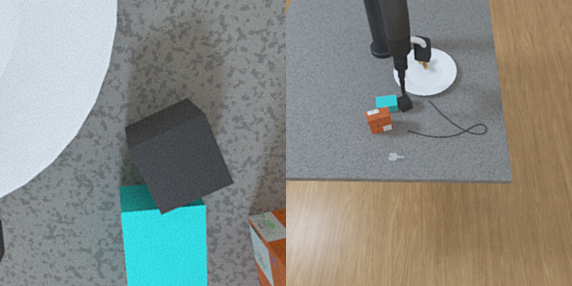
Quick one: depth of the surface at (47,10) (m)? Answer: 0.162 meters
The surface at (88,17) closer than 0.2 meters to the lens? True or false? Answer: true
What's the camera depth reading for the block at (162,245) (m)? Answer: 0.181 meters
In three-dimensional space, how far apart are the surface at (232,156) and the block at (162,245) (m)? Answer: 0.061 meters
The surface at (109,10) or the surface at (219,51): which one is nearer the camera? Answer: the surface at (109,10)
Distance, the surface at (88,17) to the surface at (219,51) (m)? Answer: 0.067 meters
